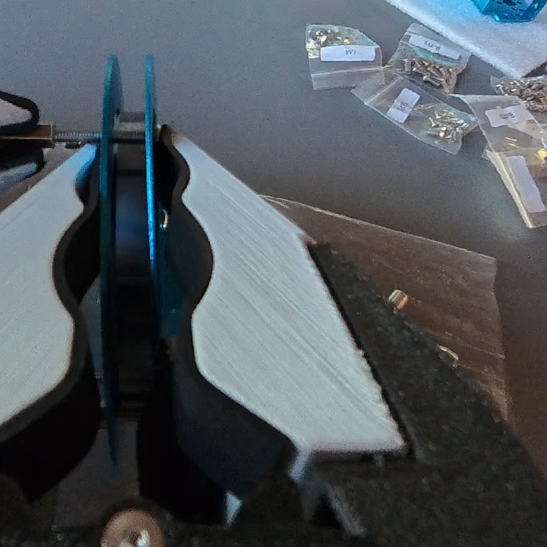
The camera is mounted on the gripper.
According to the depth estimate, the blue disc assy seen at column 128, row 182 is 11cm from the camera.
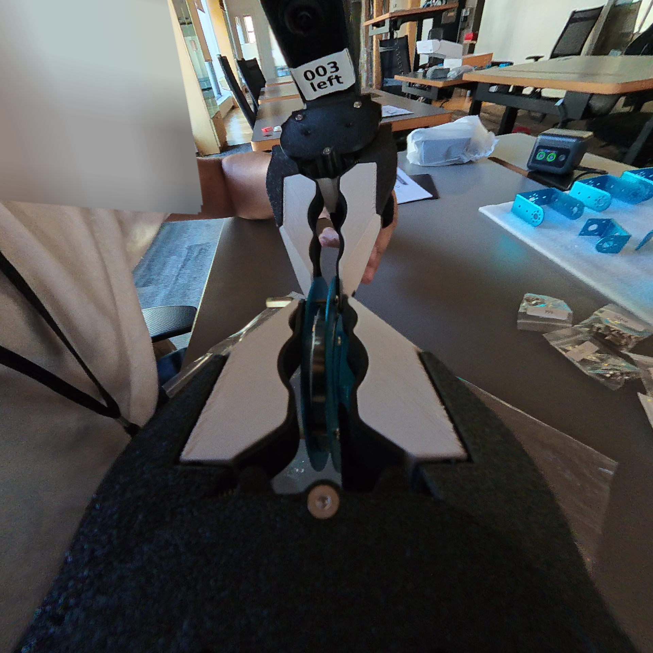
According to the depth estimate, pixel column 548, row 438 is 19cm from the camera.
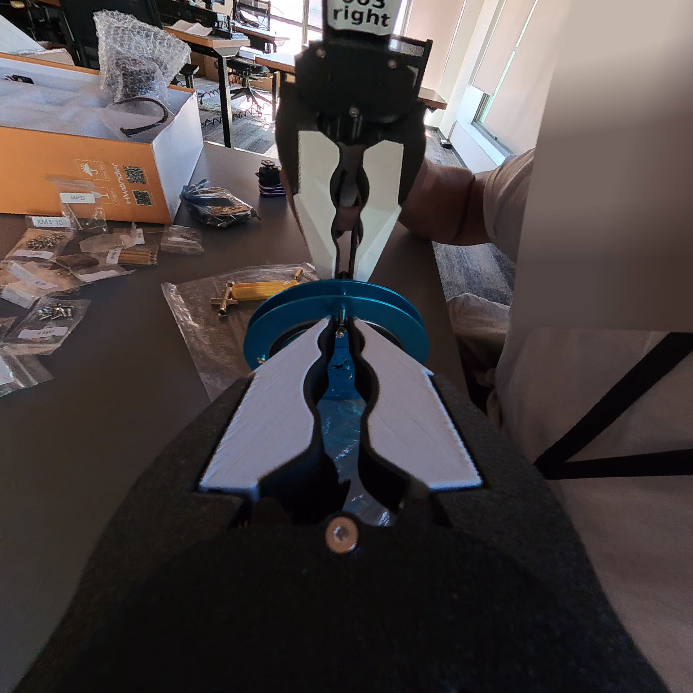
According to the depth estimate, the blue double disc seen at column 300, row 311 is 15cm from the camera.
